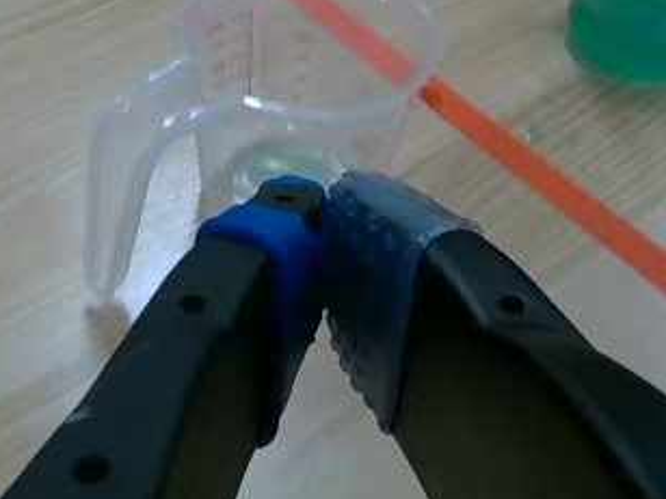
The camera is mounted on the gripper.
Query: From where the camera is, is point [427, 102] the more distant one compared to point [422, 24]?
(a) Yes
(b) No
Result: (a) Yes
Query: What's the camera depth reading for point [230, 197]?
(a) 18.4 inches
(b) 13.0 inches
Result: (b) 13.0 inches
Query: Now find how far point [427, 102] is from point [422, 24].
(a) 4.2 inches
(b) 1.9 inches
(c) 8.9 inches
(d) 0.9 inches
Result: (a) 4.2 inches
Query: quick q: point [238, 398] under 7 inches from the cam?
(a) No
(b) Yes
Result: (b) Yes
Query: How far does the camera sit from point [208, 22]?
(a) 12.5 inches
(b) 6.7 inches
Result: (a) 12.5 inches
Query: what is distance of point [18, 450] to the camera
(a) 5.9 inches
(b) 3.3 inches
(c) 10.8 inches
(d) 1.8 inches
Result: (c) 10.8 inches
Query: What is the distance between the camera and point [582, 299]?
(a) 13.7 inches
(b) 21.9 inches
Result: (a) 13.7 inches
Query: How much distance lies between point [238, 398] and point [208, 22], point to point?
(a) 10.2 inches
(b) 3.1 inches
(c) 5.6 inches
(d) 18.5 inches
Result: (a) 10.2 inches
